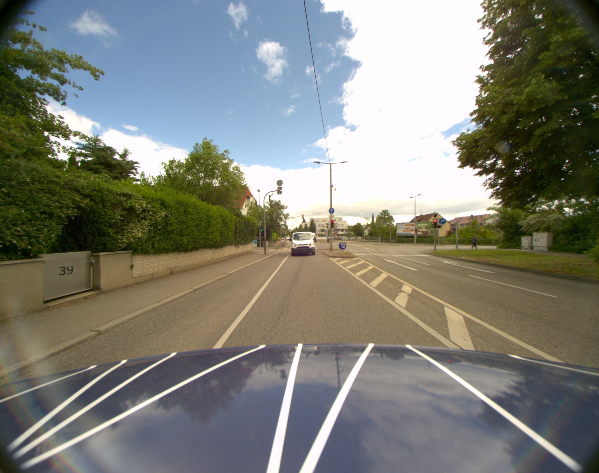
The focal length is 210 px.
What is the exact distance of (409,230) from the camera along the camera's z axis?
44520mm

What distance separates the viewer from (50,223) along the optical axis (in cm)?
433

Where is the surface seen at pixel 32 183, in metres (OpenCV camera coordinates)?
(-5.08, -1.04, 3.99)

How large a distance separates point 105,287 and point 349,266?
8.71m

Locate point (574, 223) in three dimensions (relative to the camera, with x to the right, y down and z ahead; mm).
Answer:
(19441, -1090, 14939)

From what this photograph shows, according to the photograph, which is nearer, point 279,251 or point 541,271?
point 541,271

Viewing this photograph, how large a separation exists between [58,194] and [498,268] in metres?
15.7

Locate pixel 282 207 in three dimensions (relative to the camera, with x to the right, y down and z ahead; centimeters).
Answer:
(-283, -471, 3226)

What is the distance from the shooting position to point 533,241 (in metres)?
16.9

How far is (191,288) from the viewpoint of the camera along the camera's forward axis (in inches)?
272

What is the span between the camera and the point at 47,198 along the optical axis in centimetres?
421

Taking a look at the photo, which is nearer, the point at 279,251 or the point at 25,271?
the point at 25,271

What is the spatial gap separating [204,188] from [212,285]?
8.74 metres

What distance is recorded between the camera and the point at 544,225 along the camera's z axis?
16145mm

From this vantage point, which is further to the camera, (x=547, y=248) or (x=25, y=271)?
(x=547, y=248)

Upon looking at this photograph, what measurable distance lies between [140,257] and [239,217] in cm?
1089

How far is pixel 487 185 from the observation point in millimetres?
10563

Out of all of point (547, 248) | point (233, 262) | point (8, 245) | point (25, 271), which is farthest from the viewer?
point (547, 248)

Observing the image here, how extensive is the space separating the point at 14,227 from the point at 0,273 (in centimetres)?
87

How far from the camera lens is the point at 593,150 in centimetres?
901

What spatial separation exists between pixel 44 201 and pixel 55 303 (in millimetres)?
2275

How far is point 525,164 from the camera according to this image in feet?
33.9

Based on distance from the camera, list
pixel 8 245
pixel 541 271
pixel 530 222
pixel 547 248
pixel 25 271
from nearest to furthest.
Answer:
pixel 8 245 < pixel 25 271 < pixel 541 271 < pixel 547 248 < pixel 530 222
